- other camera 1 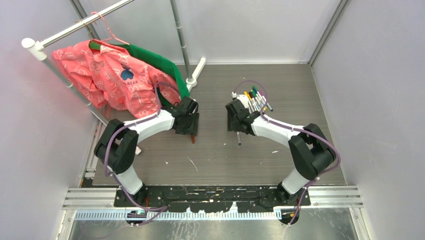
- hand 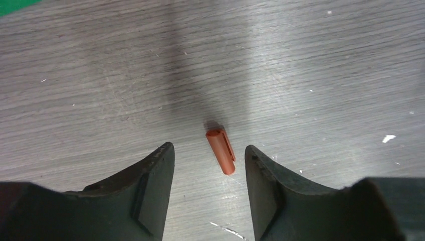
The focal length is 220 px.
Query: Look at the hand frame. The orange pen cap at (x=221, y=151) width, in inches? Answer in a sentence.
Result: The estimated width of the orange pen cap at (x=221, y=151) is 0.6 in.
